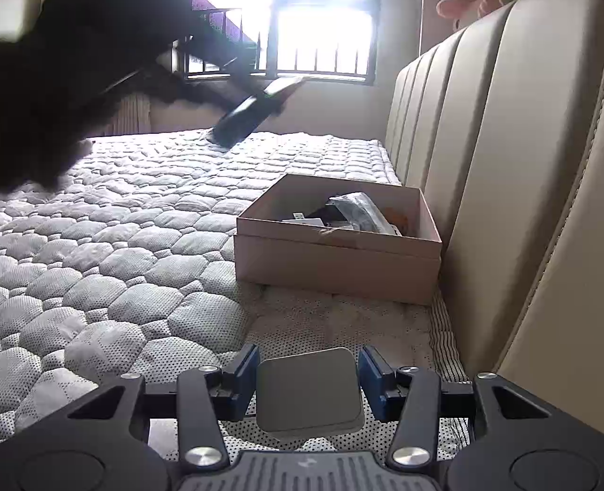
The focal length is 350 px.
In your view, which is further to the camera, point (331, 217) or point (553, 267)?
point (331, 217)

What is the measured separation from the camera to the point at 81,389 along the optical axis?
7.77 inches

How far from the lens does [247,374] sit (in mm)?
111

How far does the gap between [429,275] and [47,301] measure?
0.39 metres

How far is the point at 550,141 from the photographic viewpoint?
0.17 metres

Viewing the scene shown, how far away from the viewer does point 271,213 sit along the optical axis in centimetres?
45.1

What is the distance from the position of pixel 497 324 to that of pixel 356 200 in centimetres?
23.3

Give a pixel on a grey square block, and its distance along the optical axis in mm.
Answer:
(308, 393), 116 mm

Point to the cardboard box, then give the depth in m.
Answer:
(336, 253), 0.326 m

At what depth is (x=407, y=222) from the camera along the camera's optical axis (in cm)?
48.7

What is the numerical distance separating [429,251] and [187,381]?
0.27 meters

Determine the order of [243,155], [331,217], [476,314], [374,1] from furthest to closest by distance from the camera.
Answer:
[374,1] > [243,155] > [331,217] > [476,314]

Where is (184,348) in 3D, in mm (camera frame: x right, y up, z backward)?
(-91, -78, -253)

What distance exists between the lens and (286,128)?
7.389 feet

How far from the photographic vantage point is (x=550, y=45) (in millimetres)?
167

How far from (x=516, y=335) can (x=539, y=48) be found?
20.6cm

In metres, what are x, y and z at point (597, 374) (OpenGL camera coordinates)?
(0.133, -0.056, -0.109)

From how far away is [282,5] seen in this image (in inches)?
76.89
